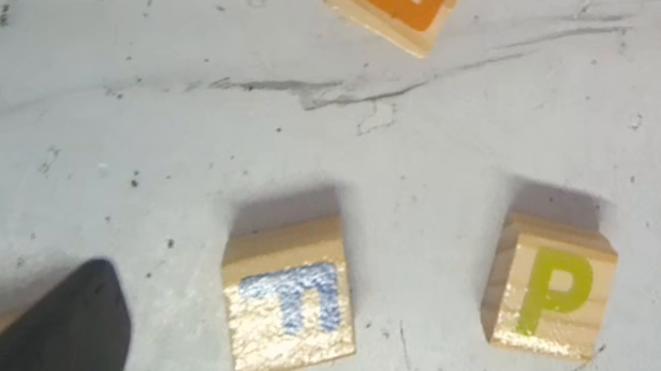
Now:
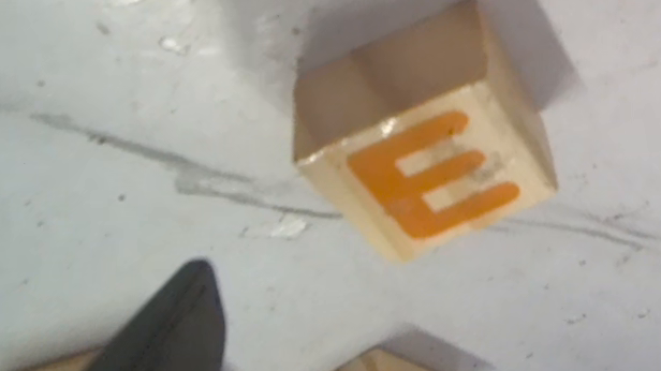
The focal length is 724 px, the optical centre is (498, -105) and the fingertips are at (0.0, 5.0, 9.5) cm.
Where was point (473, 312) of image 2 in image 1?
[554, 146]
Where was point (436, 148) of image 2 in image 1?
out of view
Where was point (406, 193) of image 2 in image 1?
out of view
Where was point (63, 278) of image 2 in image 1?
[272, 215]
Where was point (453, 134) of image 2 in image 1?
out of view
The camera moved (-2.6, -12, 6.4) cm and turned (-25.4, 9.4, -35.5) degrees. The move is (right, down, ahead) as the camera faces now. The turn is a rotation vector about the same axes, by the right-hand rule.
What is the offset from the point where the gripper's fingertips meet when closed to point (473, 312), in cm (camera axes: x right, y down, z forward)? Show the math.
In image 1: (554, 146)
Lens distortion: small
With the camera's turn undone = (554, 146) rotated by (25.4, -9.4, 35.5) degrees = (386, -214)
Parallax in y = -214 - 312 = -526 px
Pixels from centre = -214 - (-105) = -109 px
Depth = (focal length · move down - pixels from centre · move ahead) / parallax = (724 · (-12) - (-109) · 6.4) / (-526) = (-8688 - (-697.6)) / (-526) = -7990.4 / (-526) = 15.2 cm
Right of the camera ≈ -0.5 cm
Down from the camera ≈ 8.2 cm
From the fingertips = (right, down, depth) - fingertips = (-0.5, 8.2, 15.2) - (0.0, 5.0, 9.5) = (-0.5, 3.2, 5.7) cm
If I closed now, would that point be between the fingertips? no
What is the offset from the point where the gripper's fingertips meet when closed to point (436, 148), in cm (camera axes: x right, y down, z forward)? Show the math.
In image 1: out of view, so can't triangulate
Depth ≈ 10.1 cm
Right of the camera ≈ -0.9 cm
Down from the camera ≈ 3.3 cm
From the fingertips = (right, down, depth) - fingertips = (-0.9, 3.3, 10.1) - (0.0, 5.0, 9.5) = (-0.9, -1.7, 0.6) cm
If I closed now, would that point be between the fingertips? maybe
